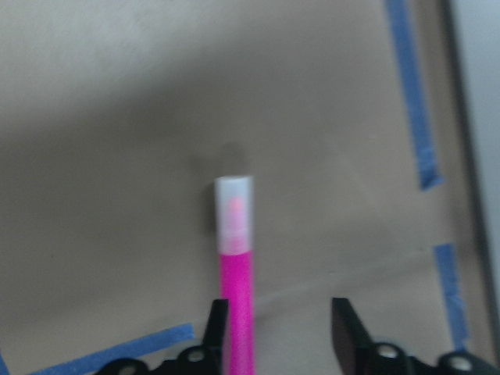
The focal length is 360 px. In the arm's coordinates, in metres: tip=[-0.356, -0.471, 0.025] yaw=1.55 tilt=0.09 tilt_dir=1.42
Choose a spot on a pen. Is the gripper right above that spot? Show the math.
Pen: pixel (237, 273)
Where the gripper would land: (270, 289)
Error right in the image ≈ -0.017 m
Error up in the image ≈ 0.014 m
Image right, in the arm's axes = (cos(yaw), sin(yaw)) = (cos(1.55), sin(1.55)) = (0.021, 1.000)
Image up, in the arm's axes = (-sin(yaw), cos(yaw)) = (-1.000, 0.021)
Move = error right · image right + error up · image up = -0.017 · (0.021, 1.000) + 0.014 · (-1.000, 0.021) = (-0.014, -0.017) m
New position = tip + move = (-0.356, -0.471) + (-0.014, -0.017) = (-0.370, -0.488) m
Length of the move = √((-0.014)² + (-0.017)²) = 0.022 m
Lined up (within 0.02 m)? 0.022 ≥ 0.02, so no
